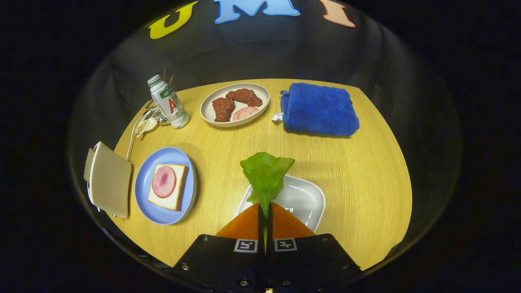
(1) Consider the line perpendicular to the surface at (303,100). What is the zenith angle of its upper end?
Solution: Approximately 11°
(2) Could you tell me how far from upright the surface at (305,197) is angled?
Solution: Approximately 82°
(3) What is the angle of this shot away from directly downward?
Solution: Approximately 33°
